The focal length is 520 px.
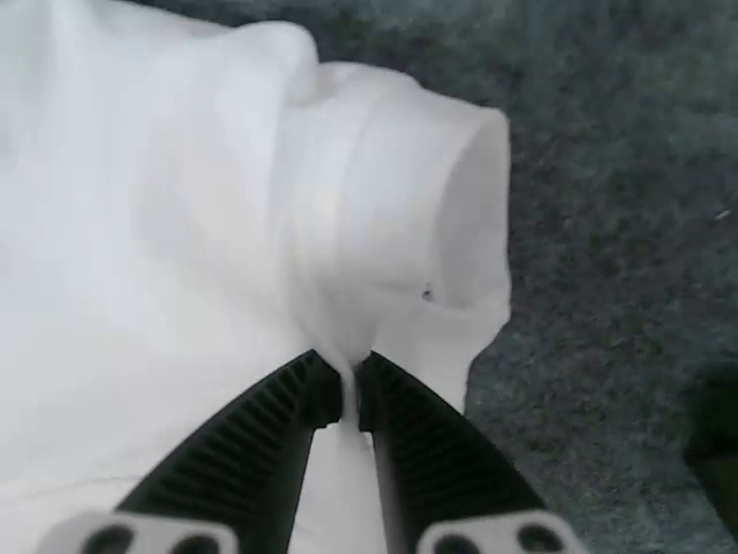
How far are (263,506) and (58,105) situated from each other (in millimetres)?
102

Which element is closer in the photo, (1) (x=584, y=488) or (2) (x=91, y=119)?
(2) (x=91, y=119)

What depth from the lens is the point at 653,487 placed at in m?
0.164

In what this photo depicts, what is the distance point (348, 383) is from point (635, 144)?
95 mm

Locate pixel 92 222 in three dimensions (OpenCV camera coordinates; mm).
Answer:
(-71, -14, 128)

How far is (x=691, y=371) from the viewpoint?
0.153 m

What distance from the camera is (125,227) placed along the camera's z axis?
0.129 m

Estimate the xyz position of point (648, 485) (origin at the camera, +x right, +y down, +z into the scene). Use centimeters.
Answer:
(8.4, 6.5, 16.3)

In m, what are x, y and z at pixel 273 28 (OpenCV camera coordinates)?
(-0.025, -0.058, 0.122)

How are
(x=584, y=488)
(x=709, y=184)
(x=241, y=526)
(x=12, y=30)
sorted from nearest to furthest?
(x=241, y=526) < (x=12, y=30) < (x=709, y=184) < (x=584, y=488)

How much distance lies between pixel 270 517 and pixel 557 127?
109 mm

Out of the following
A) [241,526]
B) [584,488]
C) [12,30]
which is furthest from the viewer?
[584,488]

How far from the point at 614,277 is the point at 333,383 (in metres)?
0.082

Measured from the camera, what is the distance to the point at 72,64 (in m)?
0.118

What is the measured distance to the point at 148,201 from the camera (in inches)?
4.98

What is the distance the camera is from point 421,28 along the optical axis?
124 mm

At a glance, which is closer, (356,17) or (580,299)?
(356,17)

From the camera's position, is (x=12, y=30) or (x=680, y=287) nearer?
(x=12, y=30)

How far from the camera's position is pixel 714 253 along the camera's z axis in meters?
0.143

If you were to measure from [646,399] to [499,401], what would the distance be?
0.144 ft

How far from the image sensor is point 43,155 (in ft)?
0.405

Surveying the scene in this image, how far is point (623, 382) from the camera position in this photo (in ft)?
0.502

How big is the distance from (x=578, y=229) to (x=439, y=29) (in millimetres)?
62
